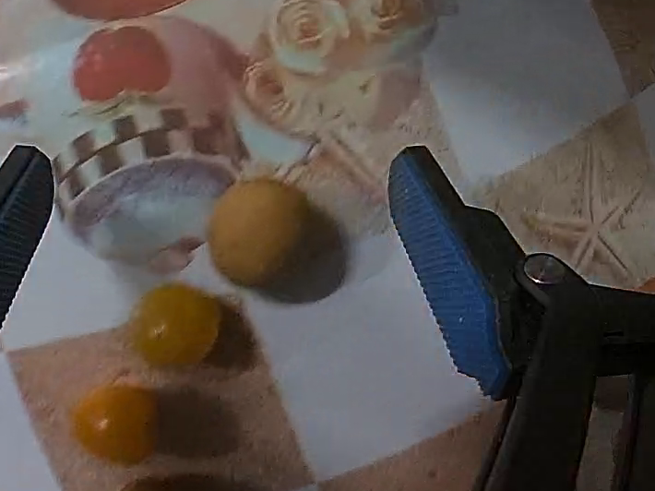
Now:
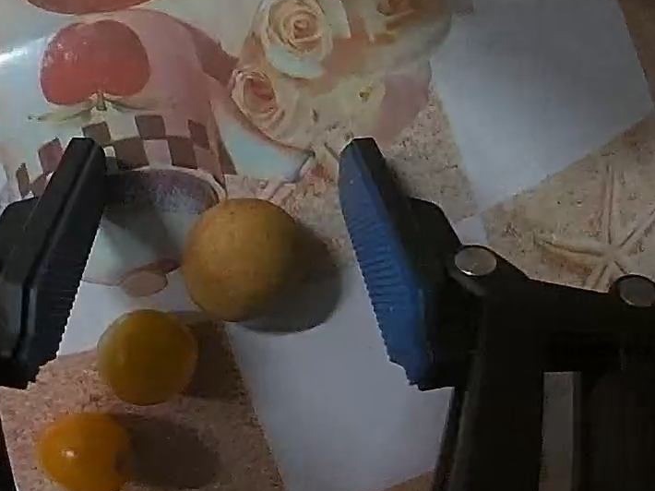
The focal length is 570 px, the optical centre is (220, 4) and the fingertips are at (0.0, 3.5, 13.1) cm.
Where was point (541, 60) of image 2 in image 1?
[521, 55]
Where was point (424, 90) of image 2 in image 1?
[416, 83]
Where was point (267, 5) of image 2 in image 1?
[274, 11]
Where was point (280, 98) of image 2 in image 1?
[289, 91]
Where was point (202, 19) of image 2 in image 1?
[217, 24]
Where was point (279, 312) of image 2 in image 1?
[292, 284]
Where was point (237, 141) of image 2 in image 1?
[251, 129]
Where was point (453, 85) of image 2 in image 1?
[441, 77]
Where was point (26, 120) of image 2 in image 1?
[59, 116]
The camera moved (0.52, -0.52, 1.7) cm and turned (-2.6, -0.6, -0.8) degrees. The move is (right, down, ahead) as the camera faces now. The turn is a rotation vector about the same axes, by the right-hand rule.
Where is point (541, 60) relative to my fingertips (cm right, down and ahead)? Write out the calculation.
In image 1: (521, 55)
Lens distortion: large, but it has little effect on this depth
Without the rotation = (521, 55) rotated by (2.6, 0.6, 0.8) degrees = (527, 33)
Disparity in y = 33 - 60 = -27 px
Pixels from centre = 33 - 4 = 29 px
Depth = (focal length * move down - pixels from centre * move ahead) / disparity = (570 * (-0.52) - 29 * 1.7) / (-27) = (-296.4 - 49.3) / (-27) = -345.7 / (-27) = 12.8 cm
Right of the camera: about 8.2 cm
Down from the camera: about 1.4 cm
From the fingertips = (right, down, depth) - fingertips = (8.2, 1.4, 12.8) - (0.0, 3.5, 13.1) = (8.2, -2.1, -0.3) cm
Would closing now pinch that exact spot? no
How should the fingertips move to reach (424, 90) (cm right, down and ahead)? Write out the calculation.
In image 1: (416, 83)
Lens distortion: small
Without the rotation = (416, 83) rotated by (2.6, 0.6, 0.8) degrees = (421, 60)
Disparity in y = 60 - 90 = -30 px
Pixels from centre = 60 - 4 = 56 px
Depth = (focal length * move down - pixels from centre * move ahead) / disparity = (570 * (-0.52) - 56 * 1.7) / (-30) = (-296.4 - 95.2) / (-30) = -391.6 / (-30) = 13.1 cm
Right of the camera: about 4.9 cm
Down from the camera: about 2.1 cm
From the fingertips = (right, down, depth) - fingertips = (4.9, 2.1, 13.1) - (0.0, 3.5, 13.1) = (4.9, -1.4, 0.0) cm
Would closing now pinch that exact spot? maybe
